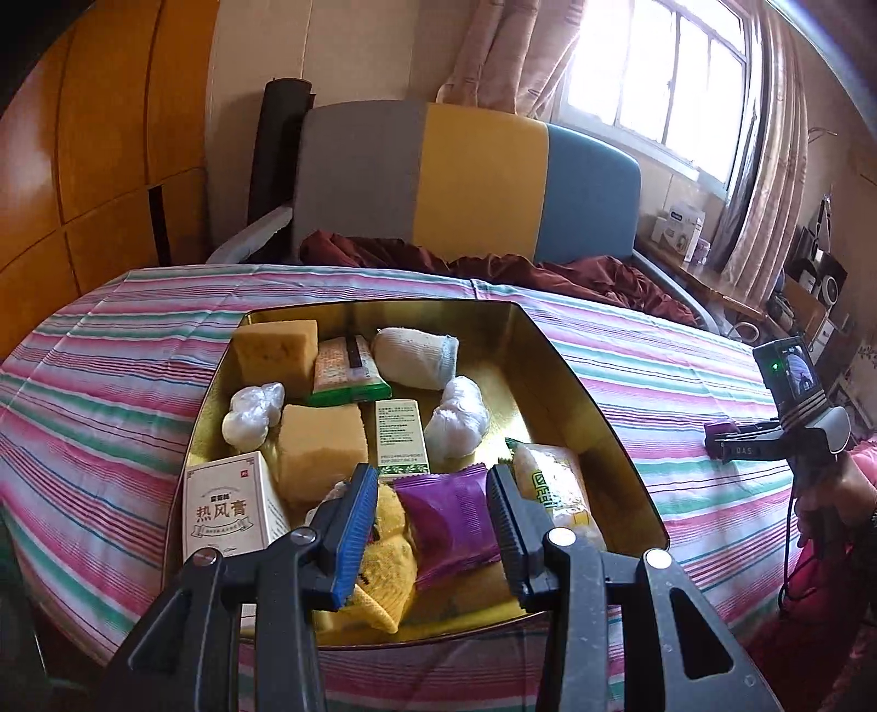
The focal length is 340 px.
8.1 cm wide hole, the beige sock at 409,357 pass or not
Yep.
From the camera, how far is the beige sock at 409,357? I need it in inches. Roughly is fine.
Estimated at 11 in.
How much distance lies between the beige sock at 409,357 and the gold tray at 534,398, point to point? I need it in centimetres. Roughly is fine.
I'd say 12 cm.
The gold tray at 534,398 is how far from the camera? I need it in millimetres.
Roughly 299 mm.
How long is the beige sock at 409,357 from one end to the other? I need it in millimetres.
It's about 69 mm long.
